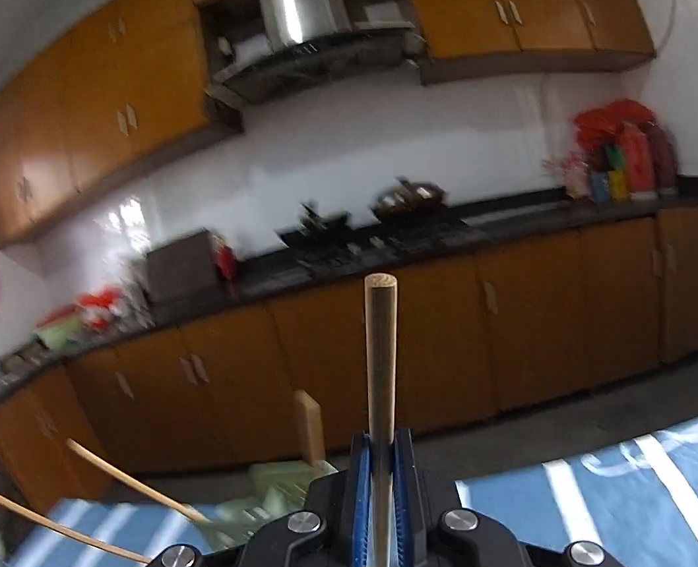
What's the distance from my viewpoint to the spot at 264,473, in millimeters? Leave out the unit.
337
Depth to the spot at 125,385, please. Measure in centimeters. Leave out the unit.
161.2
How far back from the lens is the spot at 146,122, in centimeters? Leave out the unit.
157.5
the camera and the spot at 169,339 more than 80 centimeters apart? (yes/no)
yes
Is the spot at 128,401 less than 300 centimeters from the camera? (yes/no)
yes
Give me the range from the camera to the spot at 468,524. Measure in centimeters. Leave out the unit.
6.9
